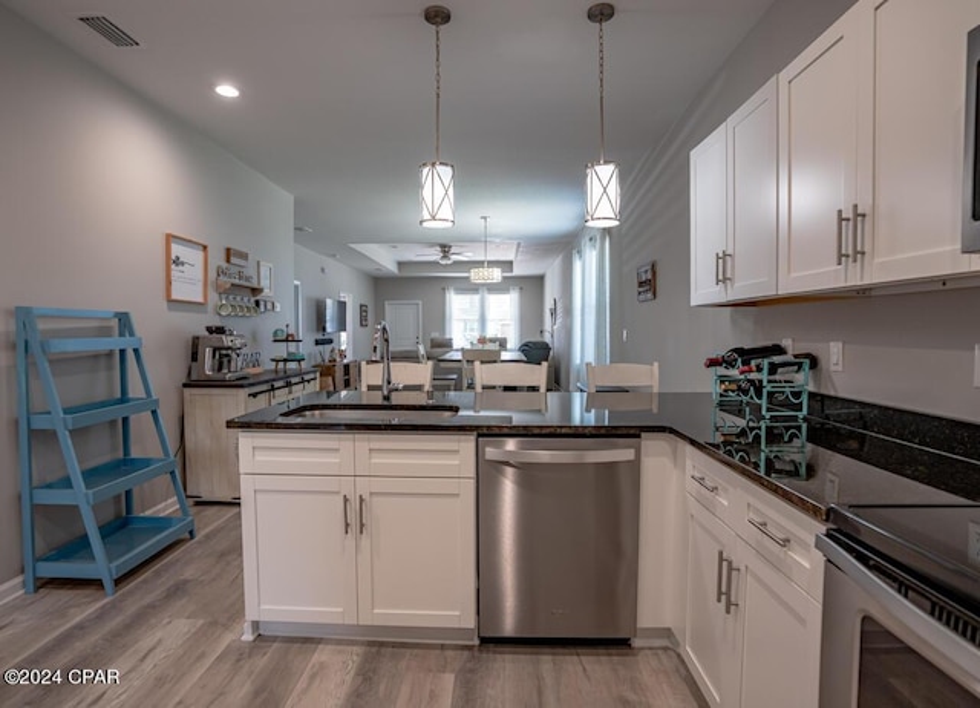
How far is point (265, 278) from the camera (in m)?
5.031
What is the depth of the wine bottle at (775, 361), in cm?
205.0
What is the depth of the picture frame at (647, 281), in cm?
436.3
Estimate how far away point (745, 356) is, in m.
2.258
